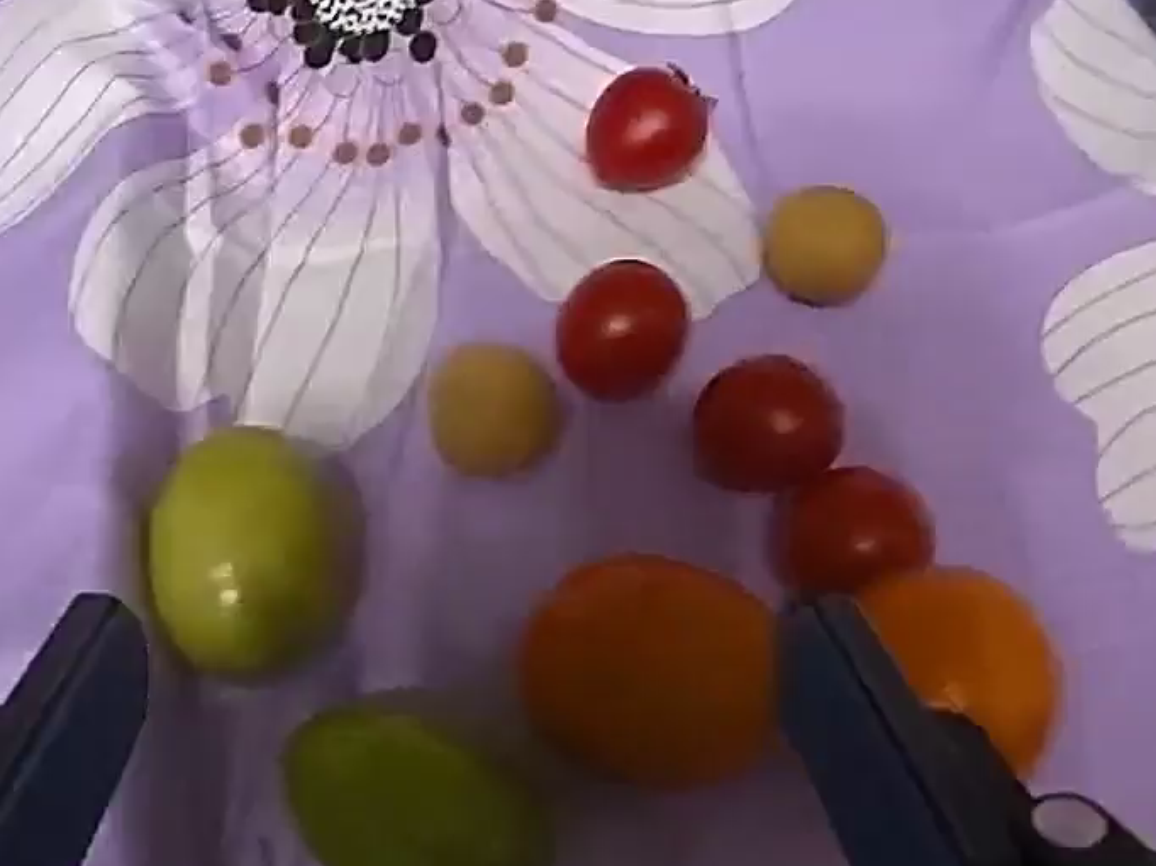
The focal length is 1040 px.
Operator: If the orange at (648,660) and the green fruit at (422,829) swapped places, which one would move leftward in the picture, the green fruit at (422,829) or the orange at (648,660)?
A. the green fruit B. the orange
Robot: B
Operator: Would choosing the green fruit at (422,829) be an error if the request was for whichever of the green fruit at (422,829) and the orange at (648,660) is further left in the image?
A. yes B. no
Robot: B
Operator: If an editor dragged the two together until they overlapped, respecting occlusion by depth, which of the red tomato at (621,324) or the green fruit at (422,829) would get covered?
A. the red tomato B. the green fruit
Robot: A
